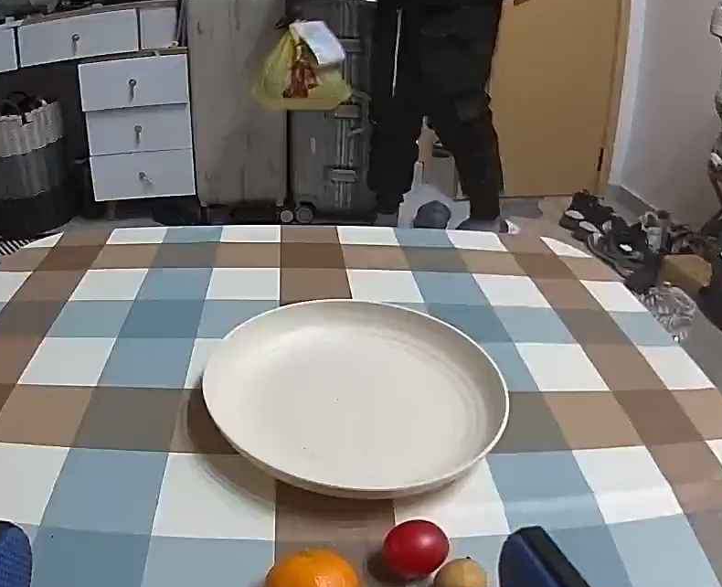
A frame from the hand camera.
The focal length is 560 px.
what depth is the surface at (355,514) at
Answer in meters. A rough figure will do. Somewhere near 0.29 meters.
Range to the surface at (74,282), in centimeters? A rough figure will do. That's 50 centimeters.
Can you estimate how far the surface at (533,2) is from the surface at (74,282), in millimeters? Straight line: 2105 millimeters.
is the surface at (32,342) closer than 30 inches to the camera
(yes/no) yes
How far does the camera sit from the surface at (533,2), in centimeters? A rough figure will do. 196 centimeters or so.
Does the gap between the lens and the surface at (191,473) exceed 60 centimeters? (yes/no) no
